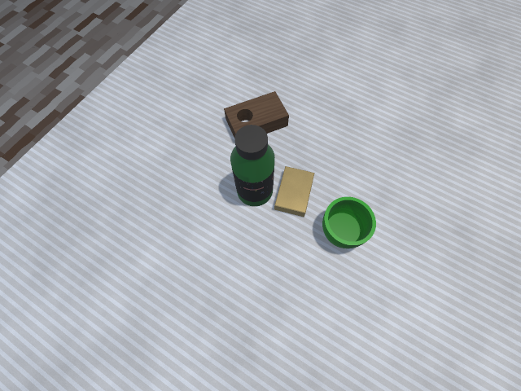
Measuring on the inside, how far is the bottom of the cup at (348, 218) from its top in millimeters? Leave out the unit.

30

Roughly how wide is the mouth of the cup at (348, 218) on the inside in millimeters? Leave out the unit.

46

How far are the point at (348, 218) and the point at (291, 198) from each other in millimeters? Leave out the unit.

69

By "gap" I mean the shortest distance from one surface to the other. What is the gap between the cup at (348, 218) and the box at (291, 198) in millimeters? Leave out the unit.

21

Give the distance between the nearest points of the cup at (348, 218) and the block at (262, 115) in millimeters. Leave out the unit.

133

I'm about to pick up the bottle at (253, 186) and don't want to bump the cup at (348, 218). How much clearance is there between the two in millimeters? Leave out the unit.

66

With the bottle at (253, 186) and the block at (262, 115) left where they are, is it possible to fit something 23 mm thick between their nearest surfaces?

yes

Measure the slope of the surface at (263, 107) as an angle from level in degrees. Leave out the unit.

0

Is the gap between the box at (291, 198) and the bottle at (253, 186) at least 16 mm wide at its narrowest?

no

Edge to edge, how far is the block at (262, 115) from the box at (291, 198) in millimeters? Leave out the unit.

62

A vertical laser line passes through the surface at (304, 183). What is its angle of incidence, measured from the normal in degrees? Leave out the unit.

0

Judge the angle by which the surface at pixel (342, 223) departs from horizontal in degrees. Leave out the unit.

0

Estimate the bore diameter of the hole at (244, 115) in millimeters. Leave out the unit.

21

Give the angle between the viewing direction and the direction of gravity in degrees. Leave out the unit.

23

